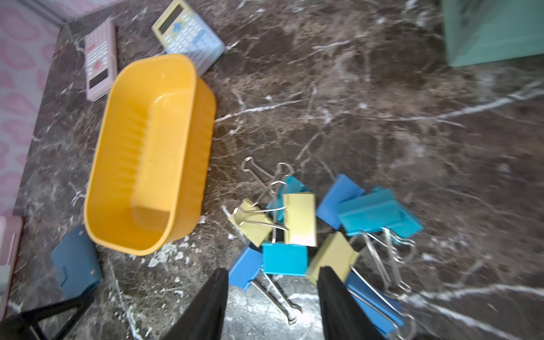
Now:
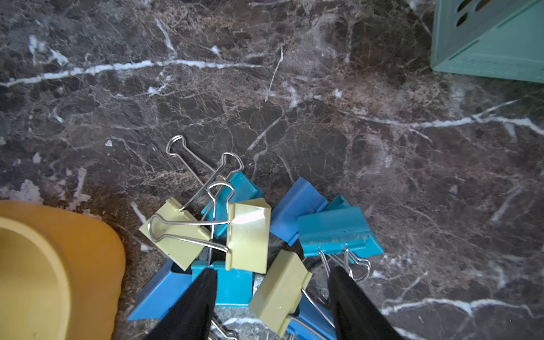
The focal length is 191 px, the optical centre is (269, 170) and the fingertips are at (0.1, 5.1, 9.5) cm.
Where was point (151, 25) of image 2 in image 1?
[229, 93]
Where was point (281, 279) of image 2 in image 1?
[327, 251]
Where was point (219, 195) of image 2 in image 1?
[278, 194]
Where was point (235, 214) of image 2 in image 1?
[289, 201]
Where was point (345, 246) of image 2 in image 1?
[383, 225]
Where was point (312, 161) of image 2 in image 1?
[348, 161]
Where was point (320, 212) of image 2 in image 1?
[356, 198]
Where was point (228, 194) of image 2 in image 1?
[284, 189]
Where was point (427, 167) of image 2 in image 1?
[465, 151]
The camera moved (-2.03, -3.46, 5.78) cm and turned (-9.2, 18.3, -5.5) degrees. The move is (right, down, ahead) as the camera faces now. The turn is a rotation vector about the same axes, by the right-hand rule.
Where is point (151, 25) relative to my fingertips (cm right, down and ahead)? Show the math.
Match in image 1: (229, 93)
Lens distortion: small, but non-square pixels can throw off triangulation
Estimated depth ≈ 18.6 cm
Right of the camera ≈ -11.6 cm
Down from the camera ≈ -13.2 cm
Offset = (right, down, depth) − fingertips = (-11.6, -13.2, 18.6) − (0.1, 5.1, 9.5) = (-11.7, -18.3, 9.1) cm
Is that point where the fingertips would close? no
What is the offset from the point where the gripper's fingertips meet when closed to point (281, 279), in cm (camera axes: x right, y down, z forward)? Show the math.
Match in image 1: (327, 251)
Lens distortion: small
Without the rotation = (327, 251) rotated by (9.2, -18.3, 5.5) degrees = (257, 216)
Shift in y = 216 − 279 = -63 px
Pixels from centre = 216 − 170 = 46 px
Depth = (focal length × move down − pixels from centre × move ahead) ÷ shift = (191 × (-3.46) − 46 × 5.78) ÷ (-63) = (-660.86 − 265.88) ÷ (-63) = -926.74 ÷ (-63) = 14.7 cm
Right of the camera ≈ 0.9 cm
Down from the camera ≈ 7.8 cm
Offset = (right, down, depth) − fingertips = (0.9, 7.8, 14.7) − (0.1, 5.1, 9.5) = (0.8, 2.7, 5.2) cm
Is that point where the fingertips would close? no
